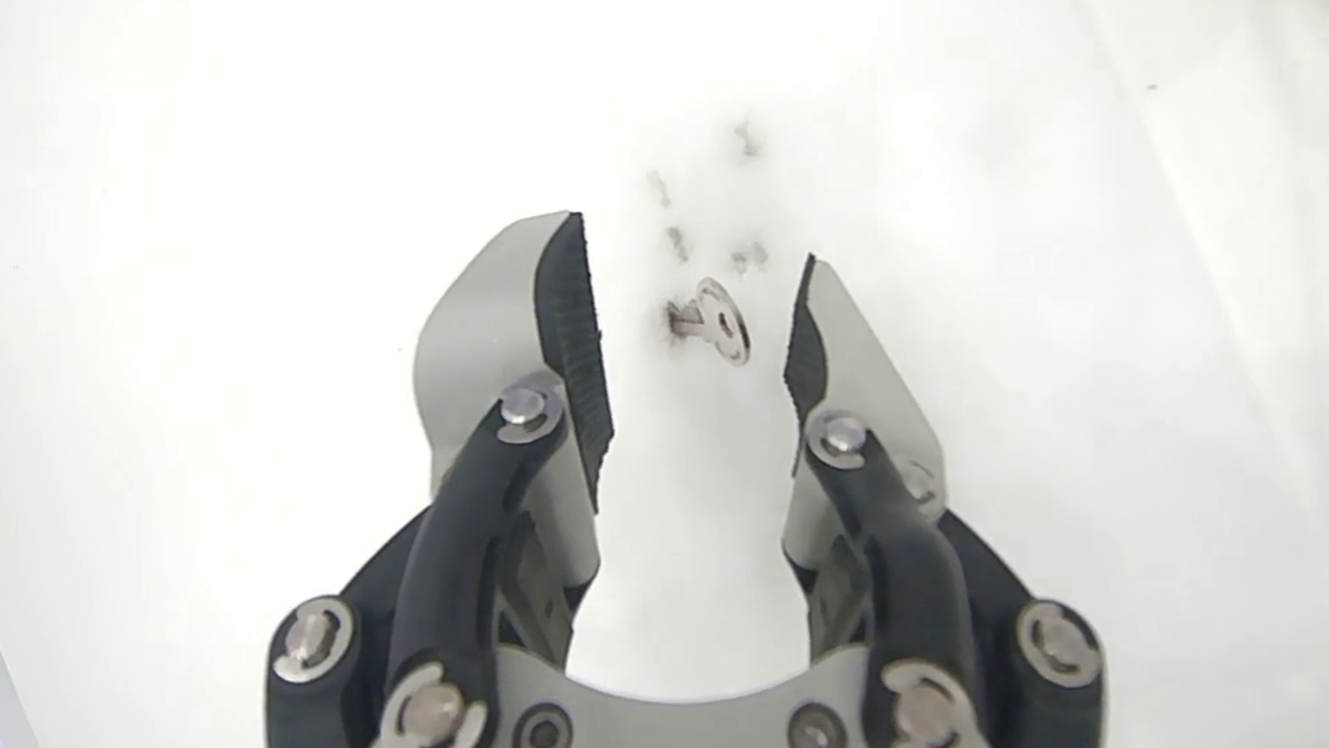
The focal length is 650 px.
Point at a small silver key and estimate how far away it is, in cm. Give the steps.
Position in the image: (713, 320)
Endpoints: (689, 298), (738, 366)
Span in the image = sqrt((738 - 689)^2 + (366 - 298)^2) = 84 px
True span: about 2.1 cm
Depth = focal length * true span / span in the image = 650 * 2.1 / 84 = 16.2 cm
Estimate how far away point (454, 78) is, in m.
0.177
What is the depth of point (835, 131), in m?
0.154
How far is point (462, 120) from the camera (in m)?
0.178
